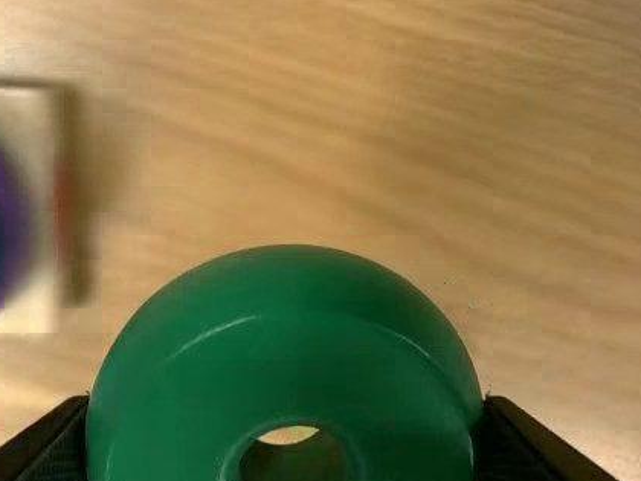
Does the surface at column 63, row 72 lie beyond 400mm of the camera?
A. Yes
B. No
B. No
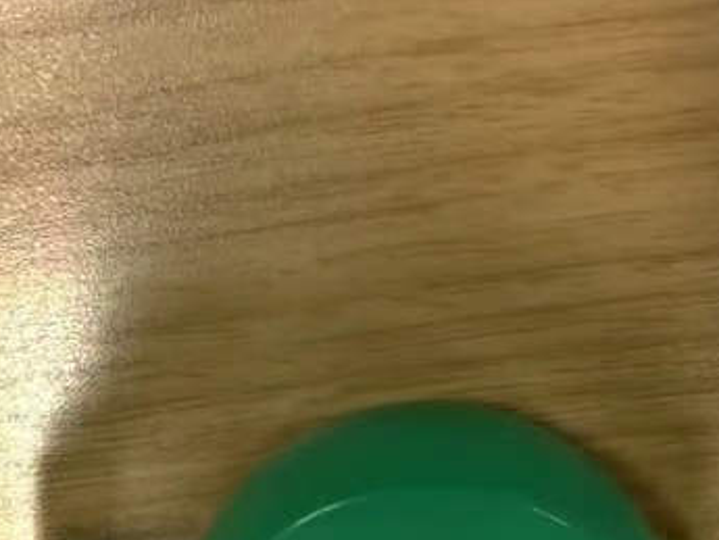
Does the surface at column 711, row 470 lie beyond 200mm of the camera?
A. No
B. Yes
A. No
